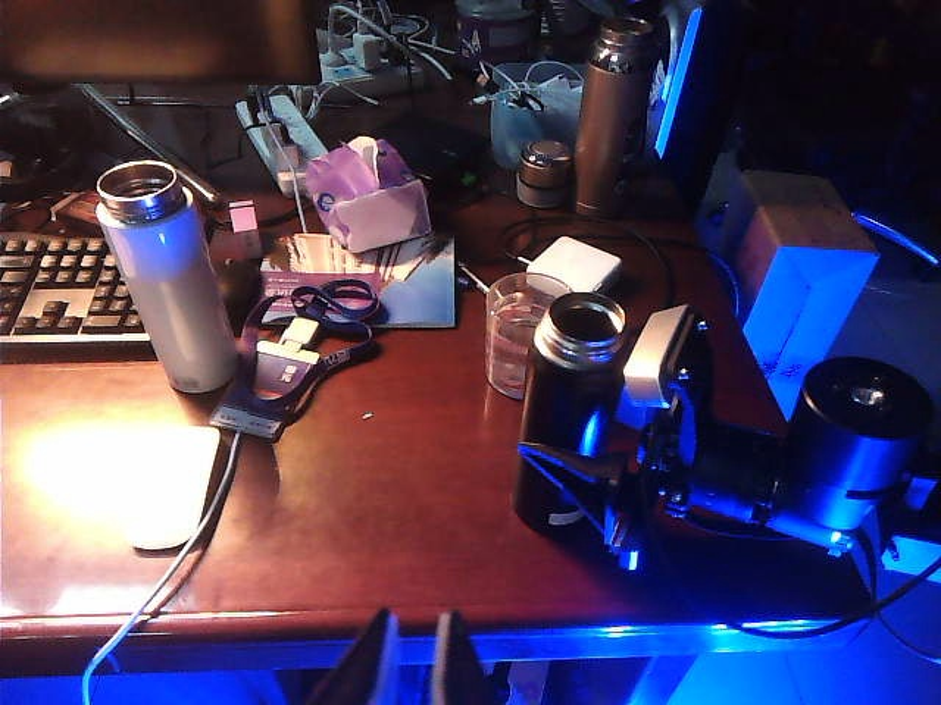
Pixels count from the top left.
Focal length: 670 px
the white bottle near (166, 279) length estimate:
21 centimetres
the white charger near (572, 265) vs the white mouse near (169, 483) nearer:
the white mouse
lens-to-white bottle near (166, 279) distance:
52 centimetres
